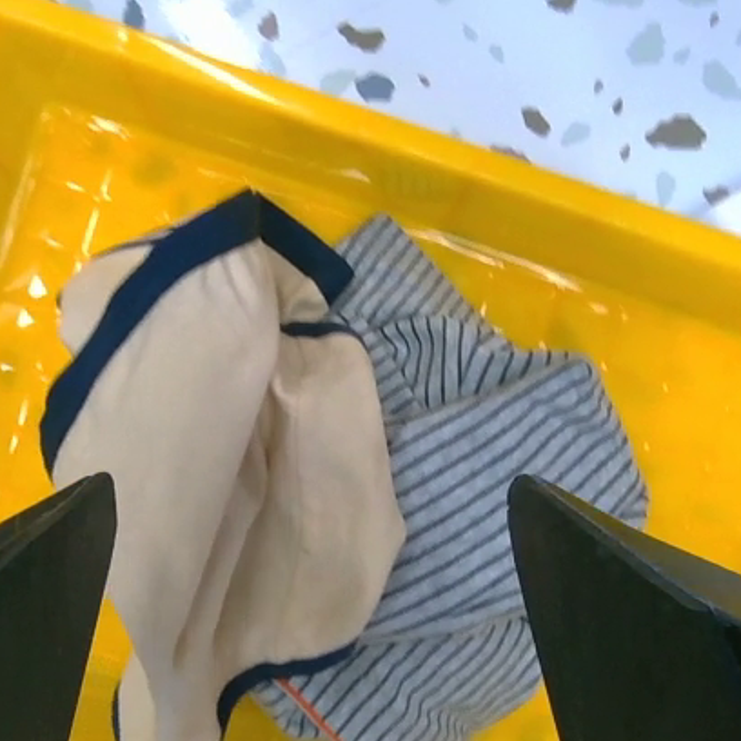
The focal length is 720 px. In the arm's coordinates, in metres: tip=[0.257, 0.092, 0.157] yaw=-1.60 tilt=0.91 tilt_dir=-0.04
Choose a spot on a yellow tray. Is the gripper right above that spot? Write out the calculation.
Yellow tray: pixel (62, 131)
Going straight down, the gripper lands at: (312, 474)
Error right in the image ≈ -0.103 m
Error up in the image ≈ 0.136 m
Image right, in the arm's axes = (cos(yaw), sin(yaw)) = (cos(-1.60), sin(-1.60)) = (-0.029, -1.000)
Image up, in the arm's axes = (-sin(yaw), cos(yaw)) = (1.000, -0.029)
Move = error right × image right + error up × image up = -0.103 × (-0.029, -1.000) + 0.136 × (1.000, -0.029) = (0.139, 0.099) m
Goal = tip + move = (0.257, 0.092) + (0.139, 0.099) = (0.396, 0.191) m
Distance to move = √(0.139² + 0.099²) = 0.171 m
Lined up (within 0.02 m)? 0.171 ≥ 0.02, so no
